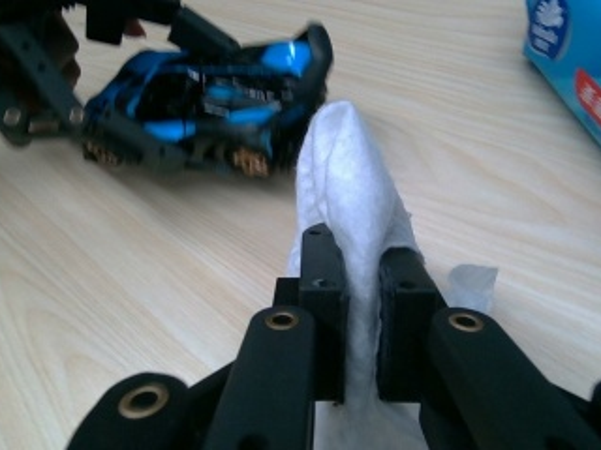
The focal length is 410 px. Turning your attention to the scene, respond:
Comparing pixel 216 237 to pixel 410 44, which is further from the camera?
pixel 410 44

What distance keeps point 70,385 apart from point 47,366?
1.8cm

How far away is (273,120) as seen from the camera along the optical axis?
17.4 centimetres

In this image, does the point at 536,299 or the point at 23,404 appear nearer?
the point at 536,299

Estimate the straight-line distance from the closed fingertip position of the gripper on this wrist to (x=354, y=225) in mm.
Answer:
22

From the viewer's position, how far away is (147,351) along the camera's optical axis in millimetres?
176

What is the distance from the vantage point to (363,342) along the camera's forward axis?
3.33 inches

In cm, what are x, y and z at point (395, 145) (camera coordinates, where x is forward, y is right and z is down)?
(21.1, 4.9, -4.1)

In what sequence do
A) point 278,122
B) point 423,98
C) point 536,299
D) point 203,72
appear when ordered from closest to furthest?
point 536,299
point 278,122
point 203,72
point 423,98

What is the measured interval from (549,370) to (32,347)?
21.6 centimetres

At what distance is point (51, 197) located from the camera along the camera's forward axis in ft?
0.847

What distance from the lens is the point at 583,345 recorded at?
135 millimetres

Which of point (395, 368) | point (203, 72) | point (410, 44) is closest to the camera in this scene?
point (395, 368)

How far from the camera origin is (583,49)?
0.164m

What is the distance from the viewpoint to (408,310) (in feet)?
0.241

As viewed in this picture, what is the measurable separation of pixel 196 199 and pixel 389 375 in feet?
0.558

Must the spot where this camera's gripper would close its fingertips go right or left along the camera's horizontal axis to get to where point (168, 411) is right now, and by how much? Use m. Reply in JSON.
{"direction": "left", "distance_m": 0.028}

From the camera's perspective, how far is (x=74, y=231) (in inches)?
9.21

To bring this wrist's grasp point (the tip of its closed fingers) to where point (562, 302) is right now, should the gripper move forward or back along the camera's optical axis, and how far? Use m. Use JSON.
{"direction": "forward", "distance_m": 0.032}

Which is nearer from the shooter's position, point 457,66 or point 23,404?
point 23,404

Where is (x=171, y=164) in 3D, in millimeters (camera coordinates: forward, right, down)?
(186, -58, -28)

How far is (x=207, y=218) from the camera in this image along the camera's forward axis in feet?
0.702

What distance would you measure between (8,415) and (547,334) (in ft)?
0.711

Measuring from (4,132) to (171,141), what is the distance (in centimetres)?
6.3

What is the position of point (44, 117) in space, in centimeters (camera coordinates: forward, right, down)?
(16.8, -10.5, -4.4)

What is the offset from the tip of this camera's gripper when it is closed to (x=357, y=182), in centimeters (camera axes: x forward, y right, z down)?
(-1.8, 0.2, -1.6)

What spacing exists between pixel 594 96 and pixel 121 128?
198mm
